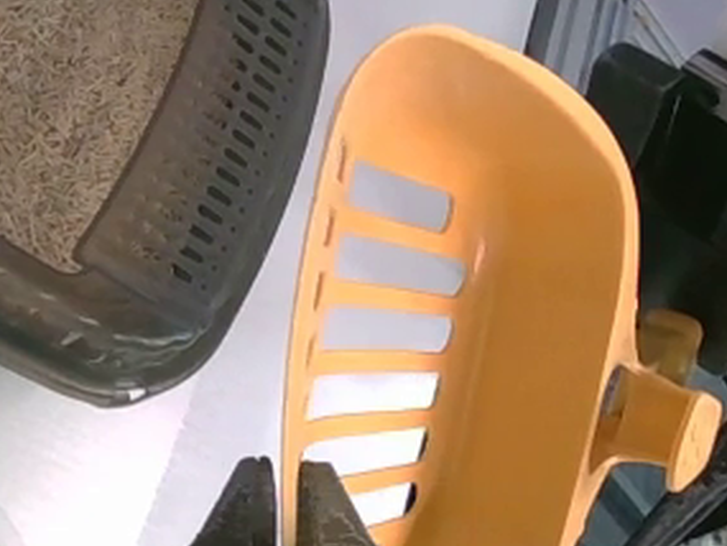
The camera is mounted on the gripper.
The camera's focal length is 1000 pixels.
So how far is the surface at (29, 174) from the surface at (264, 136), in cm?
9.9
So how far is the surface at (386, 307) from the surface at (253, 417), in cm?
33.0
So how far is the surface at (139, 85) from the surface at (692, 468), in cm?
31.9
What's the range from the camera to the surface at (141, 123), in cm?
44.2
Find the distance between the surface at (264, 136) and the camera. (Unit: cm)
42.5
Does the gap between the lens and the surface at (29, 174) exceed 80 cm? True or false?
false
